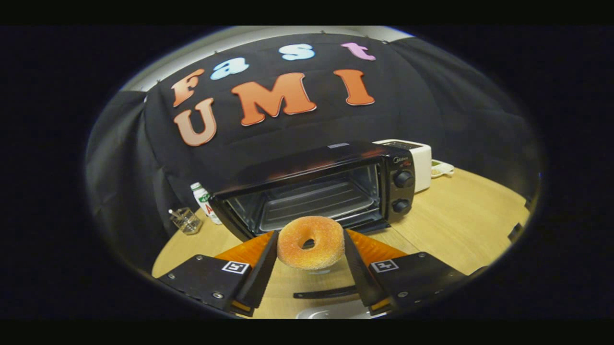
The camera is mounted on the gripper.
Please report the distance between the lens and the spot at 423,135. Measure in m. About 0.734 m
Give an estimate of the distance between the spot at 289,97 and the spot at 236,208. Measure in m. About 0.598 m
how far the spot at 423,135 from the spot at 266,186
Measure in m. About 0.966 m
How far are the spot at 420,190 and the spot at 297,106 from each other, in m? About 0.625 m
Checking: how far is the spot at 236,208 from my camera right now, in m? About 0.257 m
